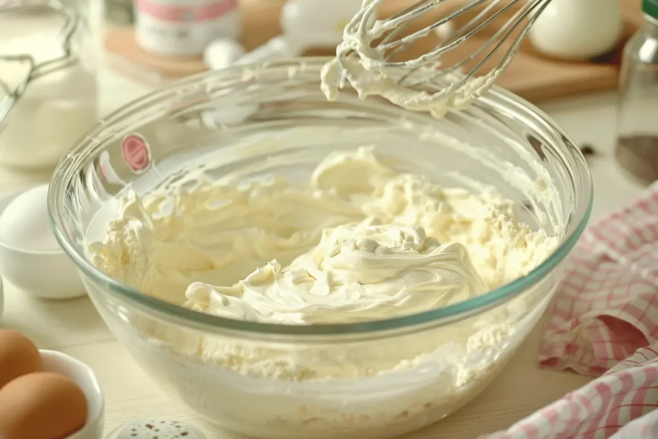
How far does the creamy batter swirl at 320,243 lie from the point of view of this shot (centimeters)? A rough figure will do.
64
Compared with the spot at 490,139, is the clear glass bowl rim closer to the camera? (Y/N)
Y.
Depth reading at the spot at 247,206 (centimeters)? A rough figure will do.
68
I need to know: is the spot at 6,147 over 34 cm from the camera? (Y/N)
Y.
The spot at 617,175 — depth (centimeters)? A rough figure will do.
75
